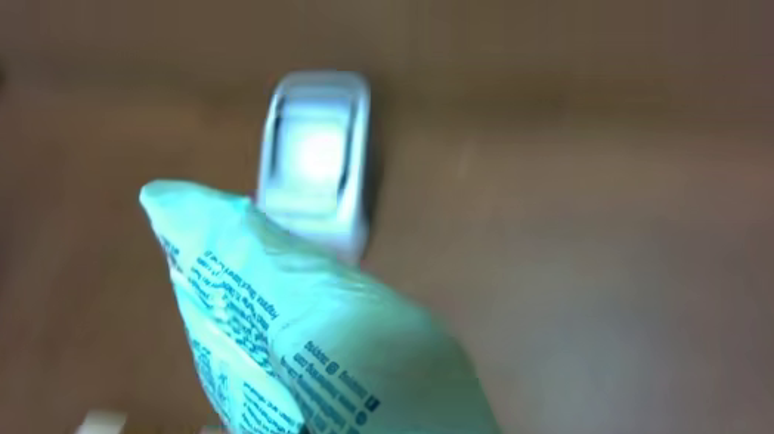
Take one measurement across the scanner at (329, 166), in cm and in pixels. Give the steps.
Real size ≈ 9.1 cm
Endpoints: (259, 165), (367, 167)
Size in the image = √((367 - 259)² + (167 - 165)²) = 108 px
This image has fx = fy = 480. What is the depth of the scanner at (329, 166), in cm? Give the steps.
Depth = focal length × real size / size in the image = 480 × 9.1 / 108 = 40.4 cm
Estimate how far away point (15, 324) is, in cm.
50.2
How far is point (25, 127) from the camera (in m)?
0.609
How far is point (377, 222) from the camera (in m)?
0.455
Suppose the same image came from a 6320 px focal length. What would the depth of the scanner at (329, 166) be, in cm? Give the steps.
Depth = focal length × real size / size in the image = 6320 × 9.1 / 108 = 532.5 cm
